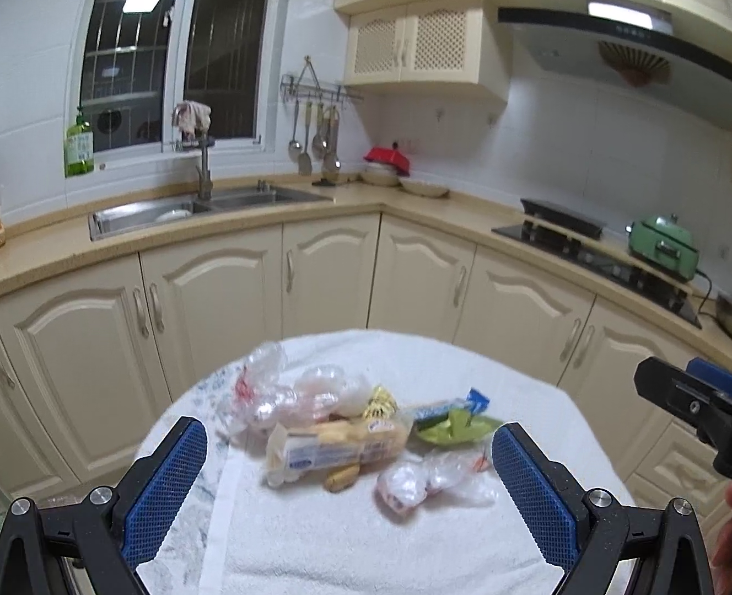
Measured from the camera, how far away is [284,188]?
1.30 m

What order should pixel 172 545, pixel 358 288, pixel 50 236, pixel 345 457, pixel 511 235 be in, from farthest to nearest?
pixel 358 288 → pixel 511 235 → pixel 50 236 → pixel 345 457 → pixel 172 545

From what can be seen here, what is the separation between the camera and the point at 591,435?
15.40 inches

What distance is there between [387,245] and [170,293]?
2.874 ft

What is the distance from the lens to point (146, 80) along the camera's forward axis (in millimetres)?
1051

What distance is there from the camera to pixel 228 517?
26.0 centimetres

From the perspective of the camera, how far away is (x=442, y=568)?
0.24 metres

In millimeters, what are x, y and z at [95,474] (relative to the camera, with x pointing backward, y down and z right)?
(-826, 596, -926)

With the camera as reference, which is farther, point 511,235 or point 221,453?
point 511,235

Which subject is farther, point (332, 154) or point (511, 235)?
point (332, 154)

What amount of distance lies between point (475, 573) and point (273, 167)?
170.4 cm

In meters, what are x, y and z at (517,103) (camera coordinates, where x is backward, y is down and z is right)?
(-1.409, -0.945, 0.738)

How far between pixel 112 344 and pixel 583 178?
6.137 feet

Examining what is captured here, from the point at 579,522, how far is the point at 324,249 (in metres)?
1.20

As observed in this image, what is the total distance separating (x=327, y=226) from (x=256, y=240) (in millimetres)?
279

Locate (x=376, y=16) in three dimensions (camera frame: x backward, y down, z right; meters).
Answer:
(-1.460, -1.528, 0.081)

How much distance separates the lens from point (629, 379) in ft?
2.85

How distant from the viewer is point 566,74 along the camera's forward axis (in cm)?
118.7

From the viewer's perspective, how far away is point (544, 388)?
487mm

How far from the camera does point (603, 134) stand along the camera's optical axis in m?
1.17

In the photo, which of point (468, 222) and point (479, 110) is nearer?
point (468, 222)

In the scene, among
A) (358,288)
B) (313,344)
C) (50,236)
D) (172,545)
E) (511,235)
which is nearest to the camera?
(172,545)

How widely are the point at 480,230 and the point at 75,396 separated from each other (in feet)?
4.56
